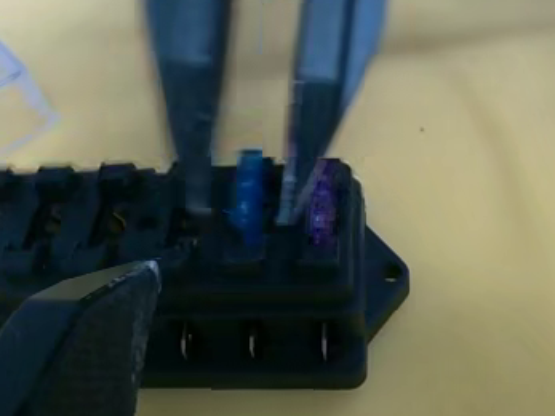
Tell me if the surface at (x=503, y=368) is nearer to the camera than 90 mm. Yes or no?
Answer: no
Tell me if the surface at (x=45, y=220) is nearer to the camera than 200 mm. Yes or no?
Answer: yes
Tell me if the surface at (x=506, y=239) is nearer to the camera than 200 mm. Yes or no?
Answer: yes
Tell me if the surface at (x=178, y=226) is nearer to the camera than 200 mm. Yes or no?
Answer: yes
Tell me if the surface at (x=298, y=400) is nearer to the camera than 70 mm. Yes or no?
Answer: no
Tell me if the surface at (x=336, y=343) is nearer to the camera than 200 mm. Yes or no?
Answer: yes
